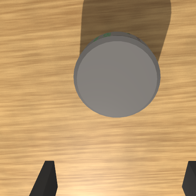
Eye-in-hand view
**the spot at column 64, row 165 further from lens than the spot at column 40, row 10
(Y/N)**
Y

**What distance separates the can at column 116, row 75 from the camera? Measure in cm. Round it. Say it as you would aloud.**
nineteen centimetres

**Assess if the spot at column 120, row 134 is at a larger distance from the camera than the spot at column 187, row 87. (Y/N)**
Y

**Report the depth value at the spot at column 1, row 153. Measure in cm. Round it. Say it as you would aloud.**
twenty-nine centimetres

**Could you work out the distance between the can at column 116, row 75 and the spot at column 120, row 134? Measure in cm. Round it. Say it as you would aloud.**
ten centimetres

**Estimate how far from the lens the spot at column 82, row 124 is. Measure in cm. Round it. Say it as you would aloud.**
twenty-six centimetres

